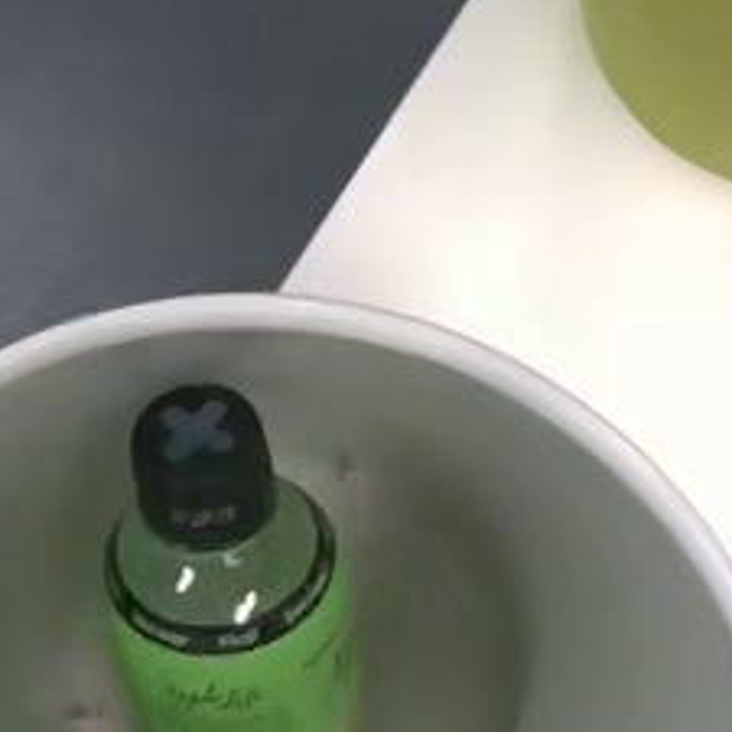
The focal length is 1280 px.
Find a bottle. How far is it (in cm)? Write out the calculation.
Location: (235, 645)
Edge pixels: (117, 658), (353, 635)
Apparent span = sqrt((353 - 117)^2 + (658 - 635)^2) = 237 px
True span ≈ 5.9 cm
Distance from the camera = focal length * true span / apparent span = 1280 * 5.9 / 237 = 31.9 cm
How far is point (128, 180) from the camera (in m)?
1.016
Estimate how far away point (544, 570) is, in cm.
33.8
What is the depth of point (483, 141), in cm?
44.9
